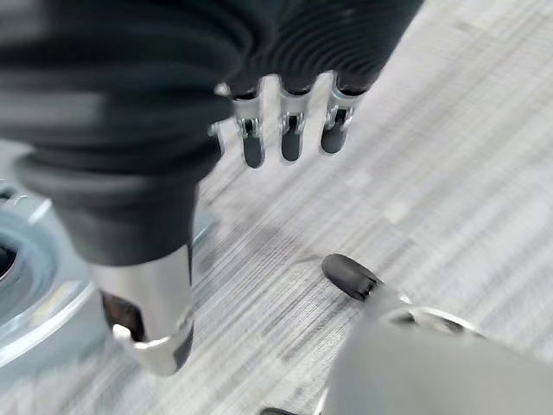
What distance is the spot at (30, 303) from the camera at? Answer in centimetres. 41.5 centimetres
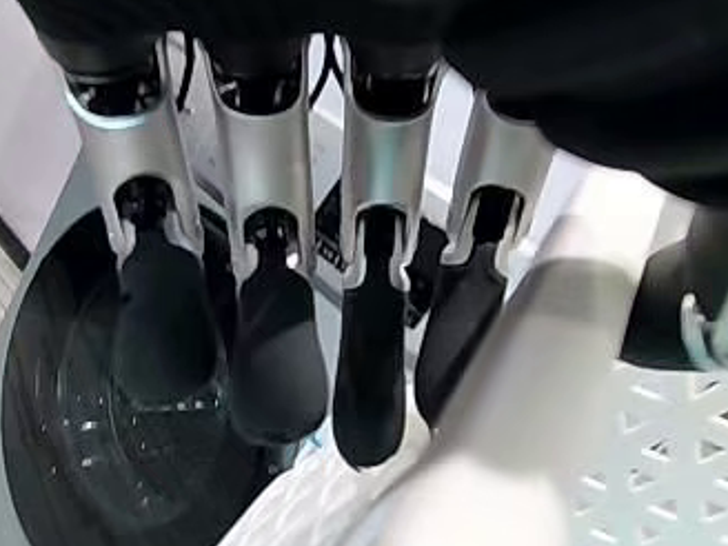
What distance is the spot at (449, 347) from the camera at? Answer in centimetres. 11.7 centimetres
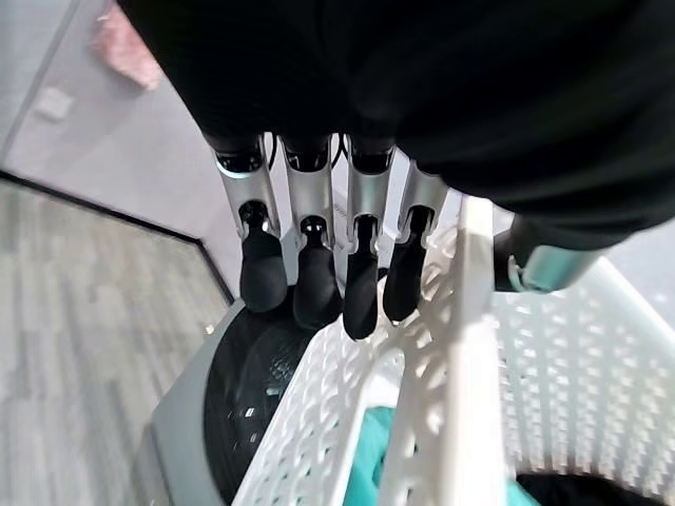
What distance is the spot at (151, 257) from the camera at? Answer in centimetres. 128.5 centimetres
